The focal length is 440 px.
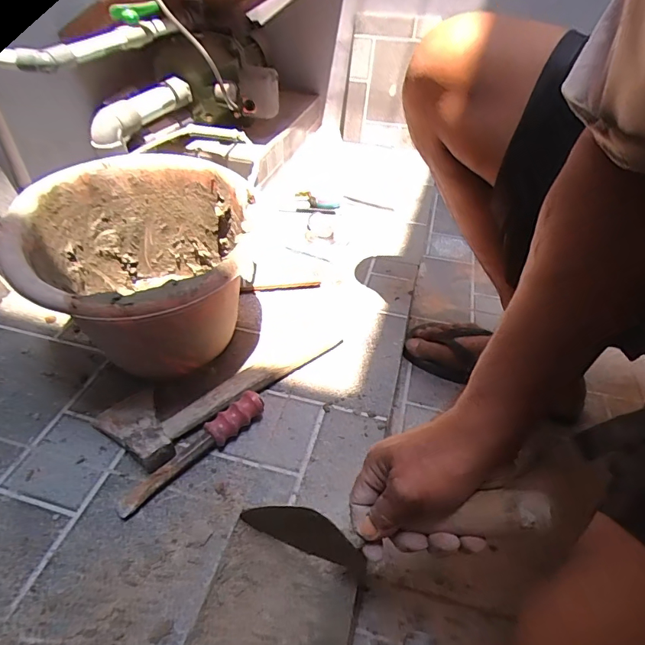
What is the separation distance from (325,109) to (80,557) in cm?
122.1

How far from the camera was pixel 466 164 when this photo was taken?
0.511 metres

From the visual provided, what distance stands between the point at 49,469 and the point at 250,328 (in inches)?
11.60

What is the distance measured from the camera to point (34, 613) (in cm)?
37.9

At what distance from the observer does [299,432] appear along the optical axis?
0.521 meters

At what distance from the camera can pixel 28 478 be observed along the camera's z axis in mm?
472

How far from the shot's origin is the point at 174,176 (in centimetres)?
60.3

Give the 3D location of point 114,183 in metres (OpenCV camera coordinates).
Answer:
(-0.282, -0.189, 0.589)

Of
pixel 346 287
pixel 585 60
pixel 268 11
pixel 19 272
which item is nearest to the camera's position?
pixel 585 60

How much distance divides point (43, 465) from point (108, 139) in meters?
0.537

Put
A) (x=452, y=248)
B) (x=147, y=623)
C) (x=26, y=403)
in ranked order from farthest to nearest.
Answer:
(x=452, y=248)
(x=26, y=403)
(x=147, y=623)

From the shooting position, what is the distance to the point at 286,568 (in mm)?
419

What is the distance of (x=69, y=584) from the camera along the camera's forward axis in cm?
39.6

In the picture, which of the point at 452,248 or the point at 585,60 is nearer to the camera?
the point at 585,60

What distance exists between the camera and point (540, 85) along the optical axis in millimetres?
425

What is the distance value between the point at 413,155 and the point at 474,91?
0.819 meters

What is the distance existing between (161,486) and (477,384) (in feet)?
1.105

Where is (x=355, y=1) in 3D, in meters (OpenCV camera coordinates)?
(0.088, -0.851, 1.155)

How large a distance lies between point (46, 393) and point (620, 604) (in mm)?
610

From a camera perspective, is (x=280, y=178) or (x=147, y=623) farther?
(x=280, y=178)

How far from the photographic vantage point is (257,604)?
0.396 metres

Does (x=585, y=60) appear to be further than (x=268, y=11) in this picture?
No

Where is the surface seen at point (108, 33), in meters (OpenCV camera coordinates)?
(-0.358, -0.484, 0.728)
